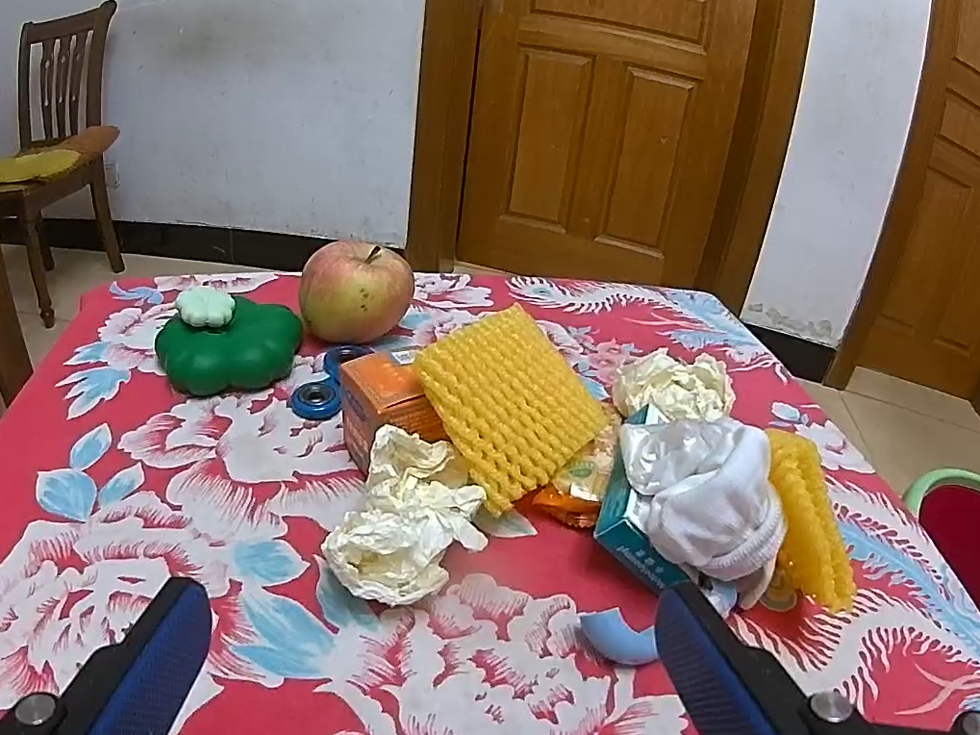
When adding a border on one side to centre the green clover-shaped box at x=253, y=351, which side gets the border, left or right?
Left
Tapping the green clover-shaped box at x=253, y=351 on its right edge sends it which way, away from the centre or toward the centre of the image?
Away from the centre
